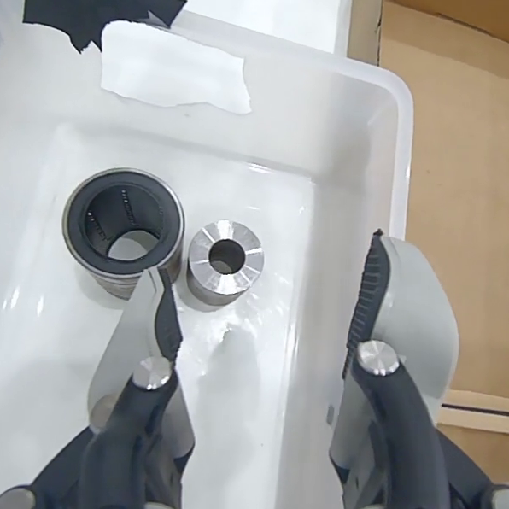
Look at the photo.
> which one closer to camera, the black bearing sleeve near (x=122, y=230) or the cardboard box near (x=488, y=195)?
The black bearing sleeve
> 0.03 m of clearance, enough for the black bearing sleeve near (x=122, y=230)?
No
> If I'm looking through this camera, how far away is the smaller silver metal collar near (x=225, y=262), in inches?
8.9 in
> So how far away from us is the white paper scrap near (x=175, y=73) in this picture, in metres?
0.206 m
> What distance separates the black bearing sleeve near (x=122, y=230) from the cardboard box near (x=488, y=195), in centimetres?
26.9 cm
